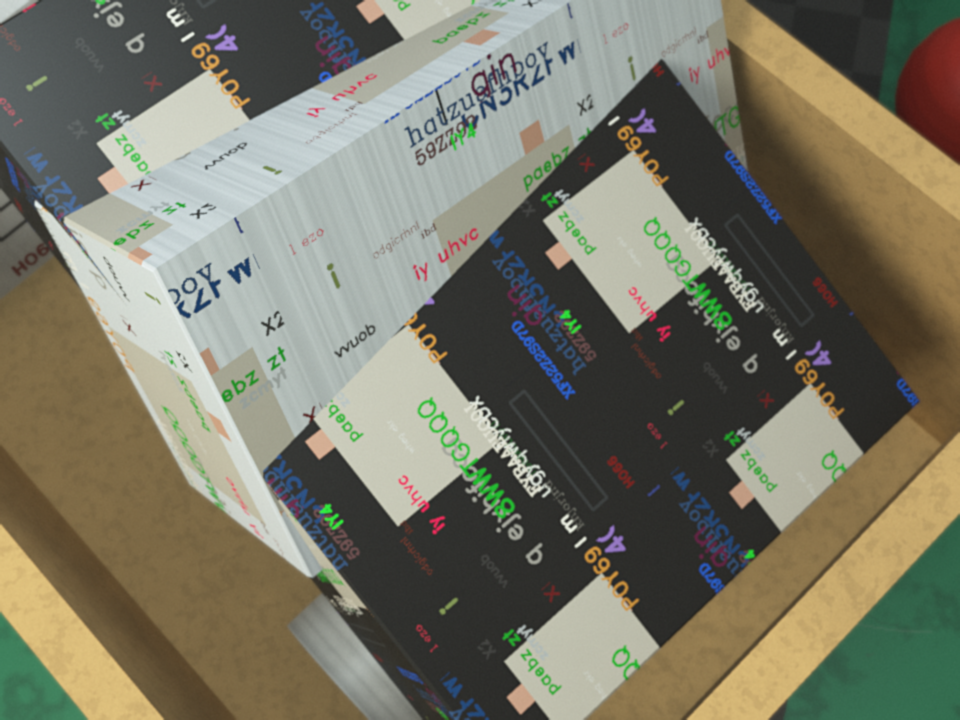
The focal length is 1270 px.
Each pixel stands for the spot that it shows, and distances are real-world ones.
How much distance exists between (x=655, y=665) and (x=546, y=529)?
13.0cm

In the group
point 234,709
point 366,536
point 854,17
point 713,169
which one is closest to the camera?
point 366,536

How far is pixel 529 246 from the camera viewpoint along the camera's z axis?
31.4cm

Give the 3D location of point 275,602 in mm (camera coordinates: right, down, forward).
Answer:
(-69, 82, 427)

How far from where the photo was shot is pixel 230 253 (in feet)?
0.868

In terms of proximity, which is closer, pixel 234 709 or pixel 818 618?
pixel 818 618

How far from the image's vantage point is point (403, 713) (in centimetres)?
36.1

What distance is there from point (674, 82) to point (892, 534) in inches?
5.02

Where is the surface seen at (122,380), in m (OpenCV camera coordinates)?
(-0.129, 0.007, 0.458)

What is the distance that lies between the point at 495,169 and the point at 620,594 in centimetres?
10.7

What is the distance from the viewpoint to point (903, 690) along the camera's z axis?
411mm

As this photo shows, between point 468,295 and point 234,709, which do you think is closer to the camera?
point 468,295

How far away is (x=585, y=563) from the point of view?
12.05 inches

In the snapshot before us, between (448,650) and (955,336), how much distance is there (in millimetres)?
187

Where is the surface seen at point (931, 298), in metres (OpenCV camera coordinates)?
(0.133, -0.018, 0.374)

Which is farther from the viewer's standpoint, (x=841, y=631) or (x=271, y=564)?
(x=271, y=564)

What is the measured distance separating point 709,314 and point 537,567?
7.9cm

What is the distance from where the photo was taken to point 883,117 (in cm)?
34.9

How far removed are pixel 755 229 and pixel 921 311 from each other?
8.3 centimetres

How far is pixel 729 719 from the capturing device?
0.294 metres

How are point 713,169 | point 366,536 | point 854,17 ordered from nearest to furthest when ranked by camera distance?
point 366,536
point 713,169
point 854,17

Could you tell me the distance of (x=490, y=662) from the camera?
0.296 metres

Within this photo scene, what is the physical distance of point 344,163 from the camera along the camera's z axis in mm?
276
